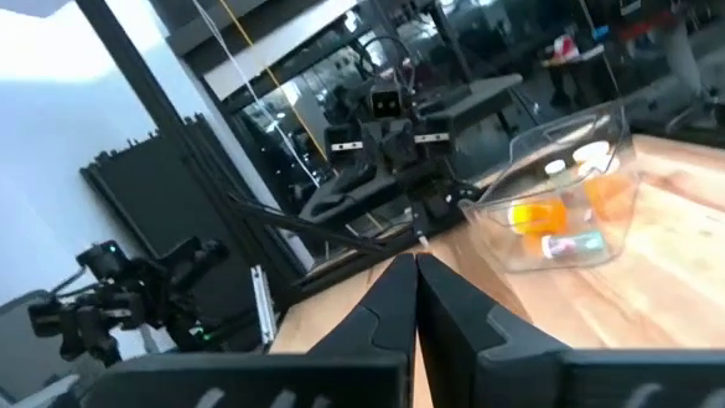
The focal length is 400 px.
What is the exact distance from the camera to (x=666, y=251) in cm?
38.4

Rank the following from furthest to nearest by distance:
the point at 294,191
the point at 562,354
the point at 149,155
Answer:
the point at 294,191, the point at 149,155, the point at 562,354

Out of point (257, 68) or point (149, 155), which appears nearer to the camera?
point (149, 155)

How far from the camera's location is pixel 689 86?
255.6 cm

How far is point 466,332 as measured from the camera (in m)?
0.062

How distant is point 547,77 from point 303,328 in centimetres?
349.2

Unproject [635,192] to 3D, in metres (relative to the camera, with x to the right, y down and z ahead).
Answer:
(0.361, -0.015, 0.508)

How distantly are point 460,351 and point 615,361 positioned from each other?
0.108 feet

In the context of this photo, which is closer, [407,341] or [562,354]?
[562,354]

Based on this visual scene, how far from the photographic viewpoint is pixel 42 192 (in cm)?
224.7

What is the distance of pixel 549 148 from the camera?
0.623 meters

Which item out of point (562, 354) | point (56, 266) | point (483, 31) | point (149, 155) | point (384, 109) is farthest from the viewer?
point (483, 31)

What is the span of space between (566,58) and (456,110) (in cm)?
163.6

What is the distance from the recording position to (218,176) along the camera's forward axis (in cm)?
76.2

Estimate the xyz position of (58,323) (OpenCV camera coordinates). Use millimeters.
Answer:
(-528, 207, 717)

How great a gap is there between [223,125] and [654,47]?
3.514 metres

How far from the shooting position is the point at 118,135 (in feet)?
9.412

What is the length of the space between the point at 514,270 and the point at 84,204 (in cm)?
269.3

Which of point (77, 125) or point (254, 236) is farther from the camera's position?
point (77, 125)

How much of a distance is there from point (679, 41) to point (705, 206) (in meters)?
2.907

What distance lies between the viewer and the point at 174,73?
3474mm

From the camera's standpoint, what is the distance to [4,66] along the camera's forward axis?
2374 millimetres

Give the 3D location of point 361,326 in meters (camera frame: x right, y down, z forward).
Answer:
(0.000, 0.020, 0.066)
